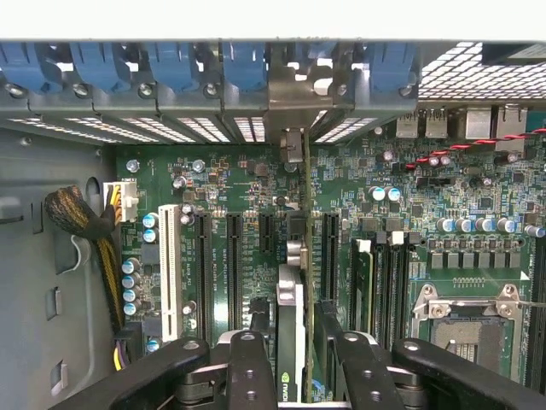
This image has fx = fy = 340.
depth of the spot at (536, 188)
approx. 21.9 cm
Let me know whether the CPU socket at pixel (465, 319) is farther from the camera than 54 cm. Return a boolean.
false
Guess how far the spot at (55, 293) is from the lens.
approx. 16.2 cm
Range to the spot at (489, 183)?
approx. 20.9 cm
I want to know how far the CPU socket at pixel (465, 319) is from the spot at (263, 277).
approx. 13.9 cm
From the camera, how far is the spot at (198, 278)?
approx. 21.9 cm
